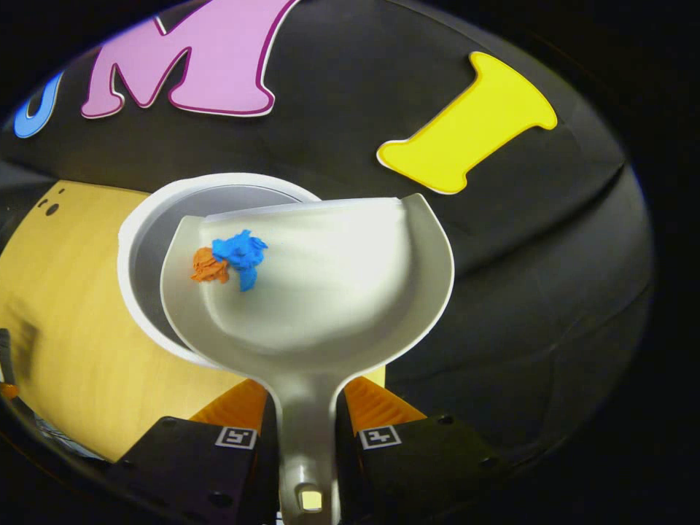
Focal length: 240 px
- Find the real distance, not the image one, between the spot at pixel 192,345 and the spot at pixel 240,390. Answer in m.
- About 0.042 m
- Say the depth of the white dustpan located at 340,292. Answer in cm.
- About 17.1 cm
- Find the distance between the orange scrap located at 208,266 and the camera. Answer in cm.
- About 15.7 cm
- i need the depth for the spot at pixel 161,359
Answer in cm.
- About 25.2 cm
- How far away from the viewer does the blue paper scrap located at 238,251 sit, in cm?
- About 16.2 cm
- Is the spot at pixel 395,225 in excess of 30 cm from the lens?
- No
